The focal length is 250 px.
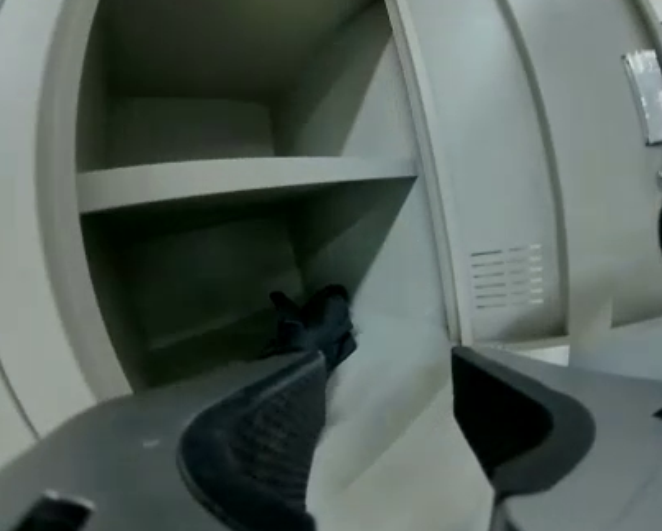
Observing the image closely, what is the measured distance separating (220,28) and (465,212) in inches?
14.33

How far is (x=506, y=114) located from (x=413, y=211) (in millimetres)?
151

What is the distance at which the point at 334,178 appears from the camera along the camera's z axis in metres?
0.19

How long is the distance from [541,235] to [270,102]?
551 mm

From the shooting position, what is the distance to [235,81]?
367 millimetres

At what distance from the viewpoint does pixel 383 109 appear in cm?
26.2

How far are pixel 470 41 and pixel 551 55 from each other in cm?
7.4

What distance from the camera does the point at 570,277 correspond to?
153mm

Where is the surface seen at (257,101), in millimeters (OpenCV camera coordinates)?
(-171, -338, 459)

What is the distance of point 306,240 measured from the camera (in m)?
0.50

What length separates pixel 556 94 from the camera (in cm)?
11.5

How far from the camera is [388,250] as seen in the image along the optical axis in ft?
1.09

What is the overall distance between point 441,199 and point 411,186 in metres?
0.08

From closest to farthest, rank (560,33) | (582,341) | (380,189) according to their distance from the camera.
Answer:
1. (560,33)
2. (582,341)
3. (380,189)

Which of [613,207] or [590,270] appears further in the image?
[590,270]

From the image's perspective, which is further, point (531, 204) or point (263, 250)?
point (263, 250)

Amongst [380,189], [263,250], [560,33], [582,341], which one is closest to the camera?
[560,33]

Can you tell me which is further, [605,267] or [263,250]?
[263,250]

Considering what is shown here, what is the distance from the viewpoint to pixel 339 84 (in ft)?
1.00

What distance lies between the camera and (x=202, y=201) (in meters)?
0.16

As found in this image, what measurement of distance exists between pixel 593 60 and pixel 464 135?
0.14m

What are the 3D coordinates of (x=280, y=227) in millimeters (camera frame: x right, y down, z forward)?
(-111, -79, 536)

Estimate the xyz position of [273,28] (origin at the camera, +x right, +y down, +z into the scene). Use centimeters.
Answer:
(-9.3, -30.2, 24.2)
